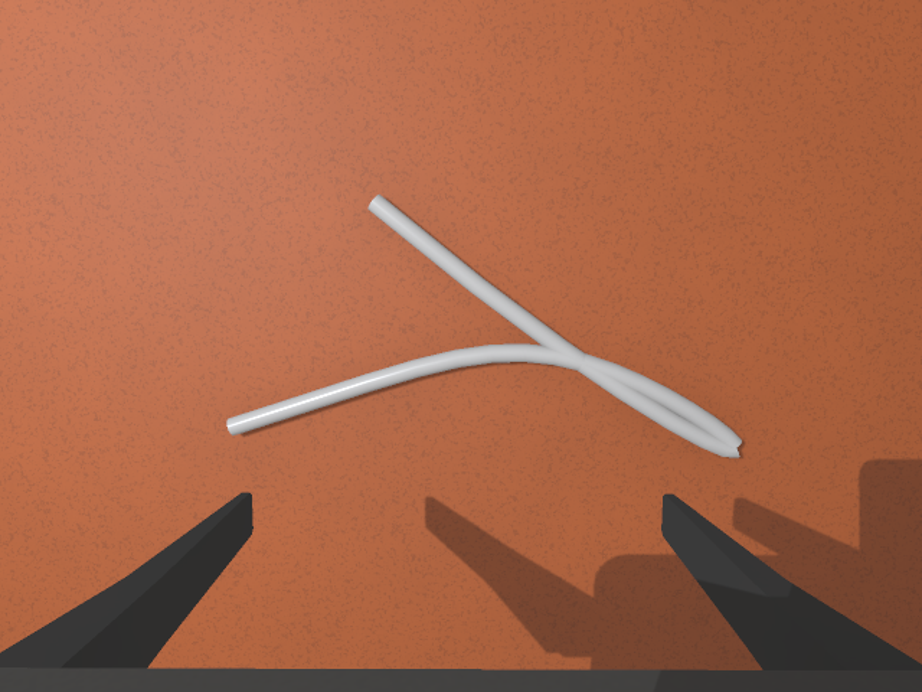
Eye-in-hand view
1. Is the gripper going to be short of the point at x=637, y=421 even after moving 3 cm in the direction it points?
yes
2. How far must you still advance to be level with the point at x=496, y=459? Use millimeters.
about 73 mm
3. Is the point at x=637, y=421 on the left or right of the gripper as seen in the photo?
right
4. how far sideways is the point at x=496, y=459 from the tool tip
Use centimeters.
1.4 cm to the right
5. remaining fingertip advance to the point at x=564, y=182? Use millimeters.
about 74 mm
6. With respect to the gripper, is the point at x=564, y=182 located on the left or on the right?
right
